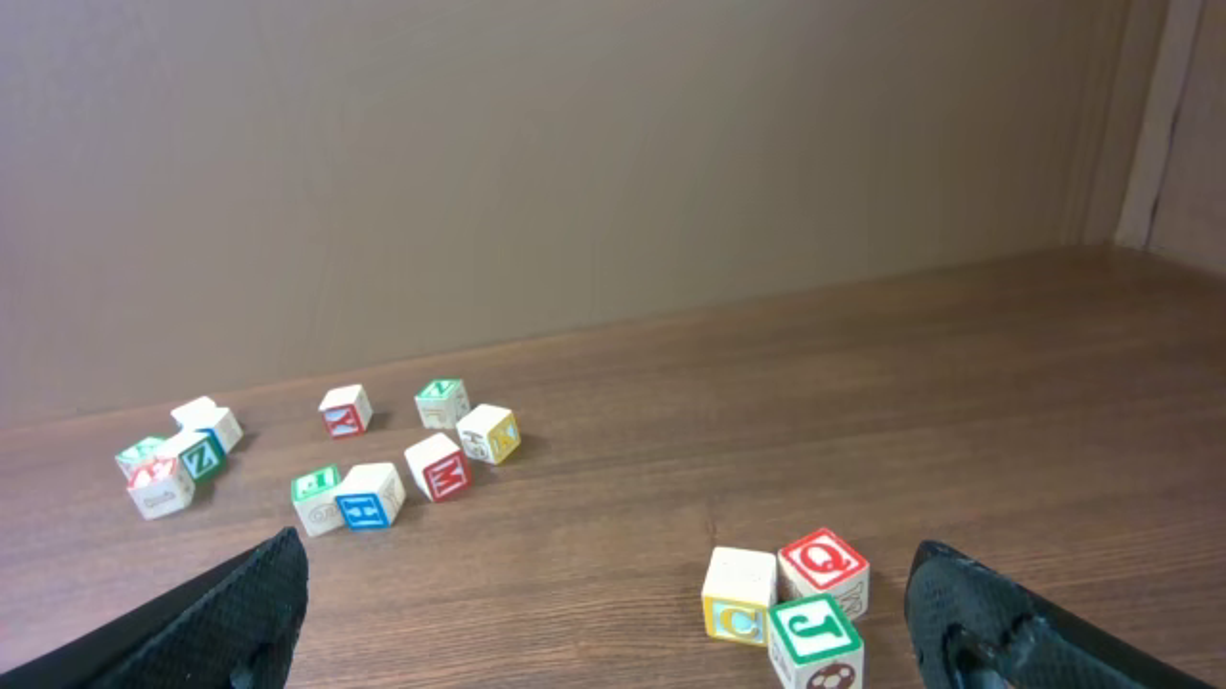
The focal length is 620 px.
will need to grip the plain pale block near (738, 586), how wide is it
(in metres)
About 0.031 m.
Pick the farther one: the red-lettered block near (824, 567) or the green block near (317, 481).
The green block sits farther back.
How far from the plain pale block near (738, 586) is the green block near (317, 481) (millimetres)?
Roughly 284 mm.
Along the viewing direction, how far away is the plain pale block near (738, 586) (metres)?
Approximately 0.280 m.
